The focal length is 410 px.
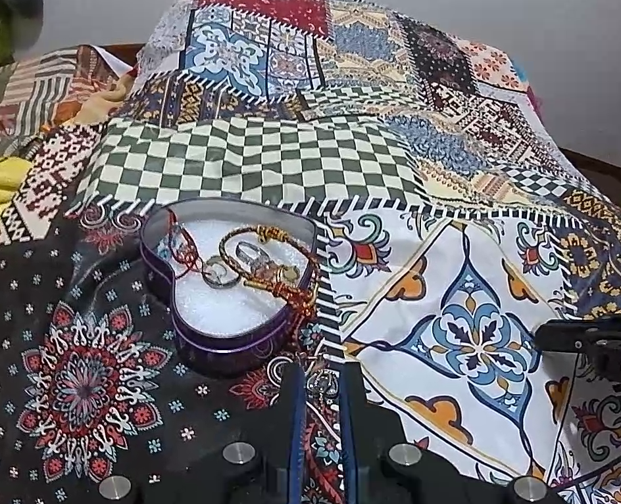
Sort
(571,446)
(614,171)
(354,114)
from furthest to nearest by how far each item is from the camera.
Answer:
(614,171) > (354,114) > (571,446)

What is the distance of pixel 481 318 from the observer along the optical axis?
24.8 cm

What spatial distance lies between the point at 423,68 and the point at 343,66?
16.0 centimetres

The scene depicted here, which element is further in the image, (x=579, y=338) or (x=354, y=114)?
(x=354, y=114)

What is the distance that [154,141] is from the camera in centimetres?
28.7

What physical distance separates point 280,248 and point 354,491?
164mm

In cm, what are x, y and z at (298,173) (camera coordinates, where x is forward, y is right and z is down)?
(28.7, -0.8, -5.6)

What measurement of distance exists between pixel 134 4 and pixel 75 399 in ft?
4.971

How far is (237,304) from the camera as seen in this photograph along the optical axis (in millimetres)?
193

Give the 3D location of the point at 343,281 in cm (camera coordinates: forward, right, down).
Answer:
(25.1, 2.0, 1.8)

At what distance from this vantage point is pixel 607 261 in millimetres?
283

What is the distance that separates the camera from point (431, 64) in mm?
659

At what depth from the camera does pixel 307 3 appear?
660 mm

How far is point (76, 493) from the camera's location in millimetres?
146

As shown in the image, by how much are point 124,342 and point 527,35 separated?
1793 millimetres

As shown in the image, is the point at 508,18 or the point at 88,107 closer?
the point at 88,107

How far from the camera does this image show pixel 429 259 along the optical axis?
0.841 feet

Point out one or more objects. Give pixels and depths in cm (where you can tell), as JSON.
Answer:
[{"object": "patchwork bedspread", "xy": [475, 272], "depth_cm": 25.8}, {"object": "gold bracelet", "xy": [277, 272]}, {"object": "purple heart-shaped tin", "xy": [228, 354], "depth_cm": 18.2}]
